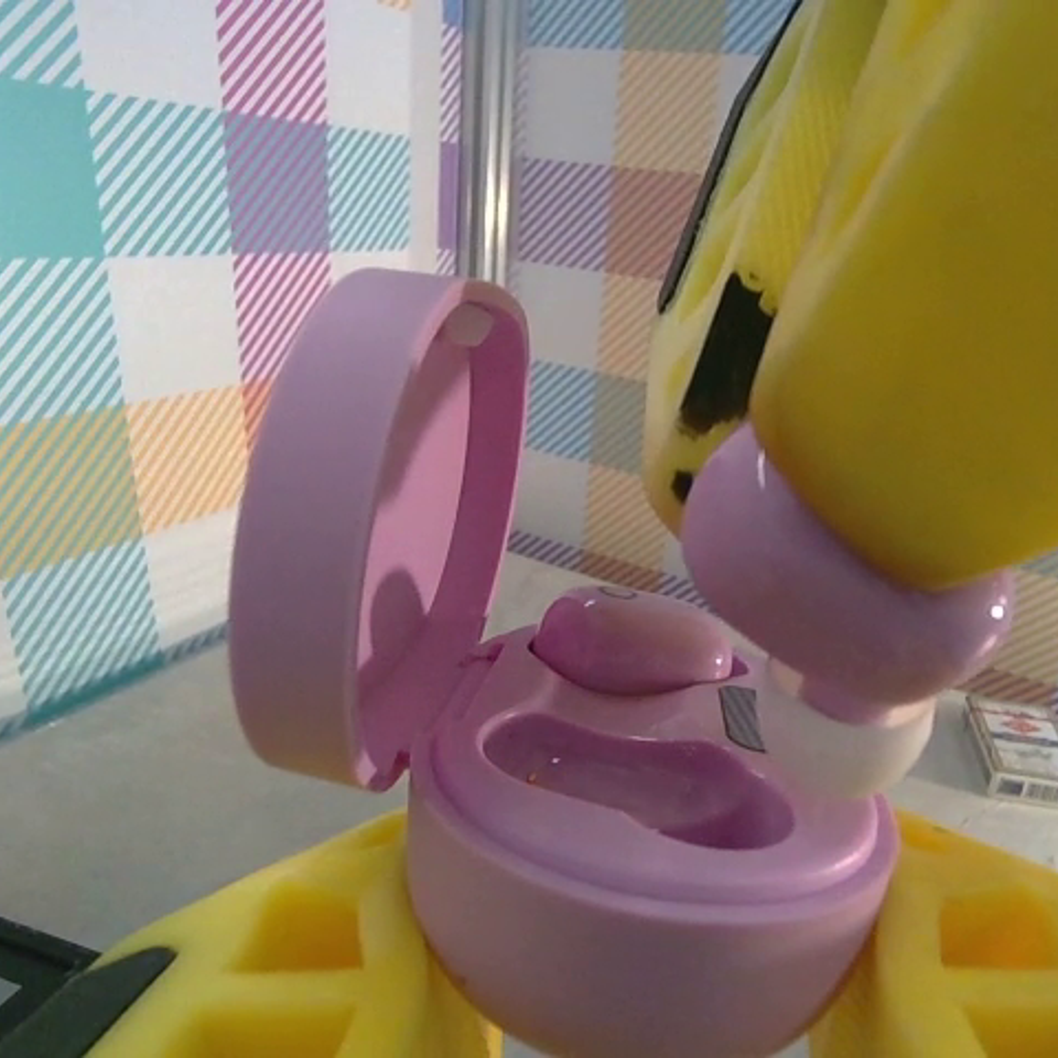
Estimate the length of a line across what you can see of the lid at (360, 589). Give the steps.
Real size ≈ 4.1 cm
Opposite edges: (323, 776), (423, 277)
Size in pixels = √((423 − 323)² + (776 − 277)²) = 509 px
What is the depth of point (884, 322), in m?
0.040
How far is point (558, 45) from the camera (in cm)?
72.0
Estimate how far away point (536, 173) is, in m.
0.761
